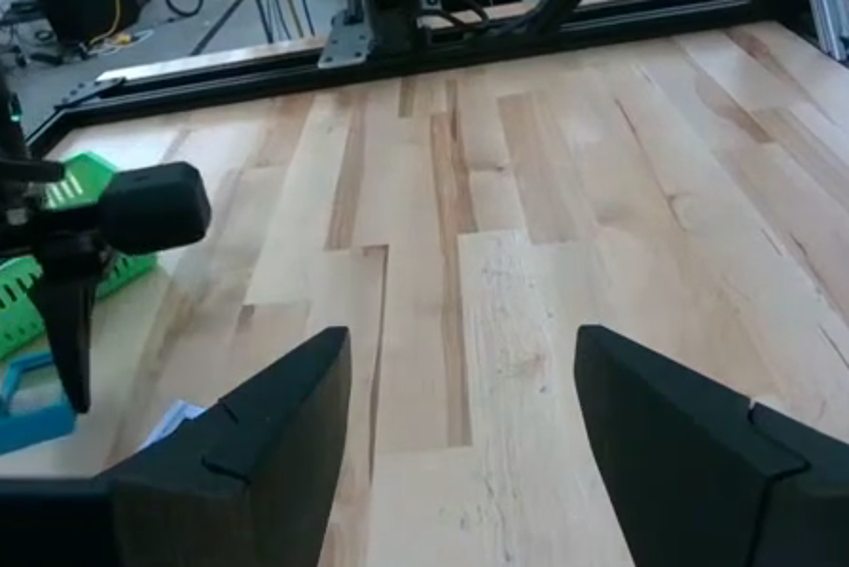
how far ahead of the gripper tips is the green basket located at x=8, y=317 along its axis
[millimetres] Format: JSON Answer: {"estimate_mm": 218}
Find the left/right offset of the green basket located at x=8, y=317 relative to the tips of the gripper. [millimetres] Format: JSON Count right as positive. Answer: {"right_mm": -244}
